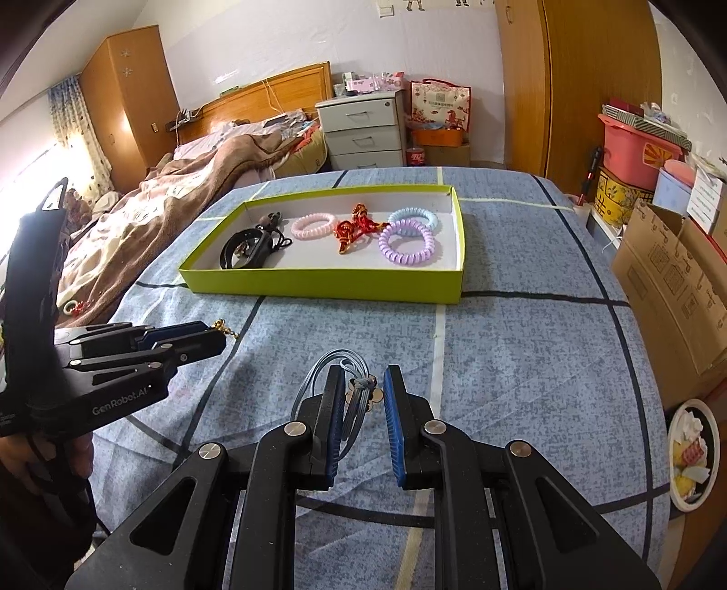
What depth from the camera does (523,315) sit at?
183 mm

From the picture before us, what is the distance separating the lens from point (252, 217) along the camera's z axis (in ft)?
1.180

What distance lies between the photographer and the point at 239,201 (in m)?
0.441

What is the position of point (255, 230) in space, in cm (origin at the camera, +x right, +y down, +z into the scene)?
(-11.9, -8.4, 29.0)

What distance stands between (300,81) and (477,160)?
1.255 m

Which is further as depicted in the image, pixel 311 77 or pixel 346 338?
pixel 311 77

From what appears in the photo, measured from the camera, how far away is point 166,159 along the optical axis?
1.574m

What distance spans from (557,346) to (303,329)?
0.619ft

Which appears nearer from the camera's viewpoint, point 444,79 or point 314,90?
point 444,79

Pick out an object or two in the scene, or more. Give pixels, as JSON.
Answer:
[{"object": "brown blanket", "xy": [181, 194]}]

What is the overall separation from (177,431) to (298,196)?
0.959ft

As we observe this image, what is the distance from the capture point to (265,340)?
0.678 ft

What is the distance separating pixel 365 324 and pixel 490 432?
0.115m

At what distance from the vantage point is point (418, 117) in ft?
4.302

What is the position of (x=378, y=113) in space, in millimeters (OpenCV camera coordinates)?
(80, -904, 1093)

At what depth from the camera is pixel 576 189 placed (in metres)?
0.776

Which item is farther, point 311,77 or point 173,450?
point 311,77

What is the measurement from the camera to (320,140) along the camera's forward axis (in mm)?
1244
